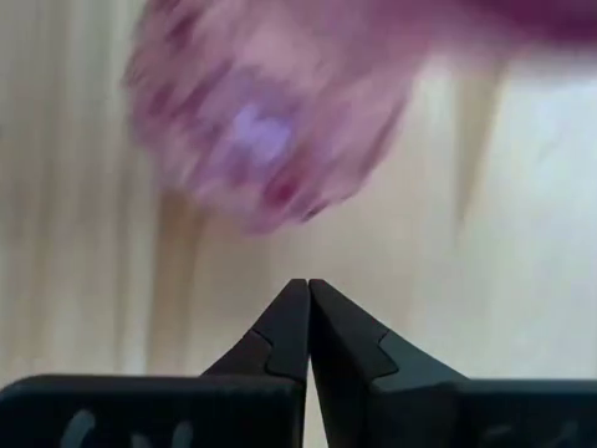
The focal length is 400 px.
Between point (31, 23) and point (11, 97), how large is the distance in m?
0.02

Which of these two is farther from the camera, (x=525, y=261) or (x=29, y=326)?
(x=525, y=261)

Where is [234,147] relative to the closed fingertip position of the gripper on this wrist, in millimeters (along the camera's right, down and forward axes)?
(-23, -43, 11)

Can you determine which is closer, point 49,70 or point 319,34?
point 49,70

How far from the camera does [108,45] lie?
114mm

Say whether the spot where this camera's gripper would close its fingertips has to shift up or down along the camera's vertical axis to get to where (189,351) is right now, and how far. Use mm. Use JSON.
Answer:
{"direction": "down", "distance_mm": 20}

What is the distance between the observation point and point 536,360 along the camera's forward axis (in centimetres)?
16.4

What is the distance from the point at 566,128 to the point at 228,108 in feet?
0.44

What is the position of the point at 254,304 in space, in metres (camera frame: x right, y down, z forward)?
(-0.014, 0.026, 0.130)

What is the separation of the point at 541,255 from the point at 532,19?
90 mm

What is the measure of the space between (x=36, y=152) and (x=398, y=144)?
114mm

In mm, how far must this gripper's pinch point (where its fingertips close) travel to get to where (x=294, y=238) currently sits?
28

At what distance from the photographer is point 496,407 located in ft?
0.12

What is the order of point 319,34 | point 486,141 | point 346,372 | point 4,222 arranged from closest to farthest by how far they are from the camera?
point 346,372
point 4,222
point 319,34
point 486,141

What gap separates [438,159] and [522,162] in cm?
3.7

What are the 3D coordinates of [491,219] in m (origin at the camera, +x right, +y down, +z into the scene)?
(0.073, -0.002, 0.155)

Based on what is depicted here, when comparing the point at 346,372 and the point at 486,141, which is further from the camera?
the point at 486,141

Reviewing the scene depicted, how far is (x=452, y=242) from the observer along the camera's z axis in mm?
151

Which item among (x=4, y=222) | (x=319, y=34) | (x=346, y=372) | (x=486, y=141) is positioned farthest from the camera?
(x=486, y=141)

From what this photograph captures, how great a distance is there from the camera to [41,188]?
0.362 ft

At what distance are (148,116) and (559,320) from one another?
0.17 meters

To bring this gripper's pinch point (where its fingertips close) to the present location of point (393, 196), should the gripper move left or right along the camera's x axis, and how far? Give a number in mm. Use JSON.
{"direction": "right", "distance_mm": 29}

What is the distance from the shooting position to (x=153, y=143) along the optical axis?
0.383ft

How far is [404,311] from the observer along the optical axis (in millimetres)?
146

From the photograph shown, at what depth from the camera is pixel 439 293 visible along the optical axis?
0.15 m

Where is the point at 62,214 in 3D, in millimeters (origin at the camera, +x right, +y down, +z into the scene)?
(-68, -3, 112)

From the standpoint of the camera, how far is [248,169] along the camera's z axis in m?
0.12
